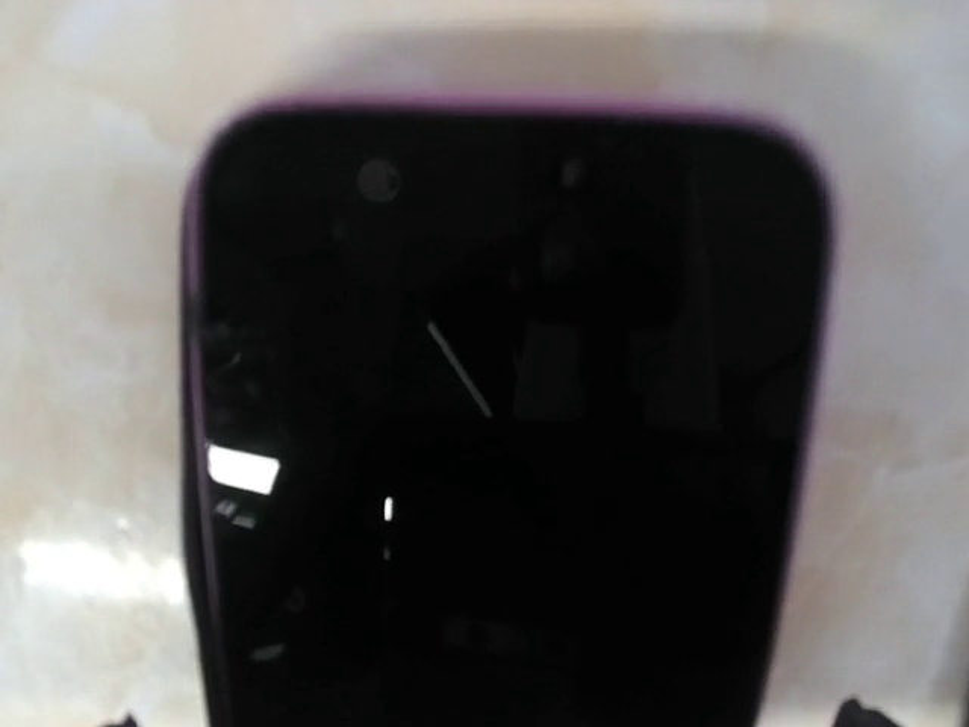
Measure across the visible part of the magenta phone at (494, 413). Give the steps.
True size ≈ 8.8 cm
Endpoints: (185, 413), (807, 413)
Apparent size = 807 - 185 = 622 px
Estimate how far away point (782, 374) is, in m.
0.102
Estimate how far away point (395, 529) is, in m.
0.102
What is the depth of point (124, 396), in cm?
10.7
